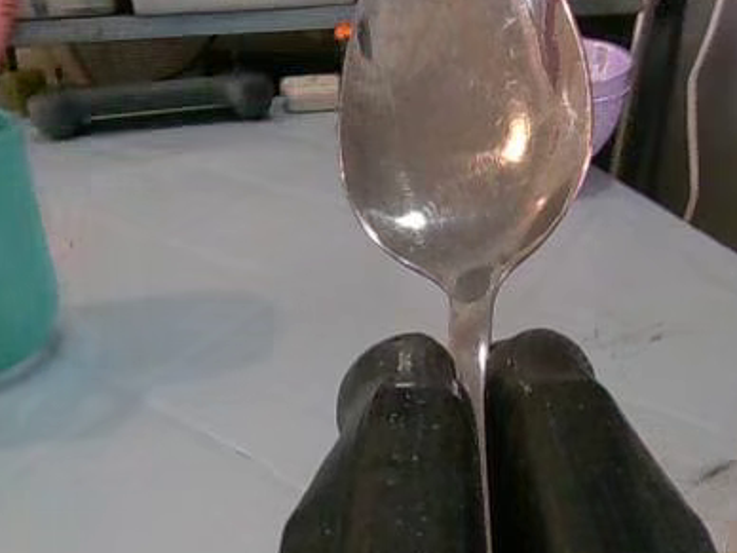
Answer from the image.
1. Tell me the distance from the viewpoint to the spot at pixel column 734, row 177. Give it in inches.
It's roughly 30.2 inches from the lens.
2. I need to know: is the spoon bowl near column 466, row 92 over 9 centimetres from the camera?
yes
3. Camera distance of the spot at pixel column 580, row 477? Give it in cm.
Maybe 6.4 centimetres.
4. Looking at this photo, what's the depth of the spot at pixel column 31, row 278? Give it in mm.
I'd say 299 millimetres.
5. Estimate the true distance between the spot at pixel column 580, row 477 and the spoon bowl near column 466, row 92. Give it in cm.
About 6.7 centimetres, straight-line.
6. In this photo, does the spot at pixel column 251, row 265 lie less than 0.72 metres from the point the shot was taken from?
yes
